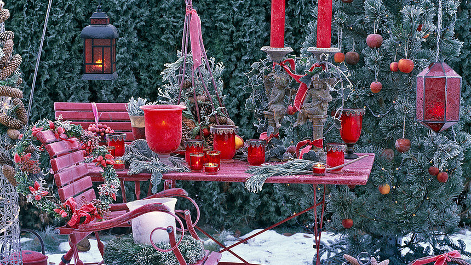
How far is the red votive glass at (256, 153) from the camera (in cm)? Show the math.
Endpoints: (255, 139), (255, 165)
Actual size ≈ 17.2 cm
Apparent size = 165 - 139 = 26 px
Focal length ≈ 590 px
Distance from the camera = focal length × actual size / apparent size = 590 × 17.2 / 26 = 390.3 cm
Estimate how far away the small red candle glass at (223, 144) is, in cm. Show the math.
Endpoints: (223, 124), (223, 160)
Actual size ≈ 23.6 cm
Apparent size = 160 - 124 = 36 px
Distance from the camera = focal length × actual size / apparent size = 590 × 23.6 / 36 = 386.8 cm
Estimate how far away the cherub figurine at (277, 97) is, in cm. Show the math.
Endpoints: (276, 70), (276, 131)
Actual size ≈ 40.2 cm
Apparent size = 131 - 70 = 61 px
Distance from the camera = focal length × actual size / apparent size = 590 × 40.2 / 61 = 388.8 cm
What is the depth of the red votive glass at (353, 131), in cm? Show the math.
Endpoints: (353, 109), (345, 158)
Actual size ≈ 32.4 cm
Apparent size = √((353 - 345)² + (158 - 109)²) = 50 px
Distance from the camera = focal length × actual size / apparent size = 590 × 32.4 / 50 = 382.3 cm
